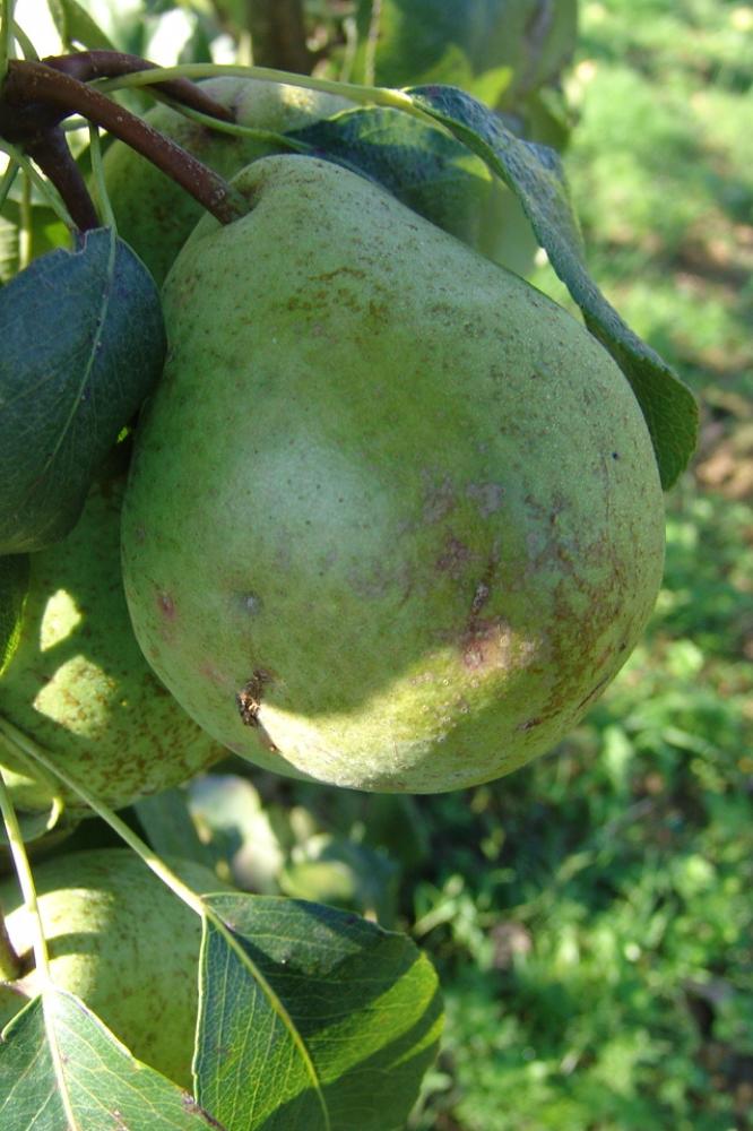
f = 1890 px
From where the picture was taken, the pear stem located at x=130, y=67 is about 28.3 centimeters away.
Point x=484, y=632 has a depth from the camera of 25.0 centimeters.
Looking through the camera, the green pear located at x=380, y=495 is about 24.7 centimeters away.
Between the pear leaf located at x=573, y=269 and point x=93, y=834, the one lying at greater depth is point x=93, y=834.
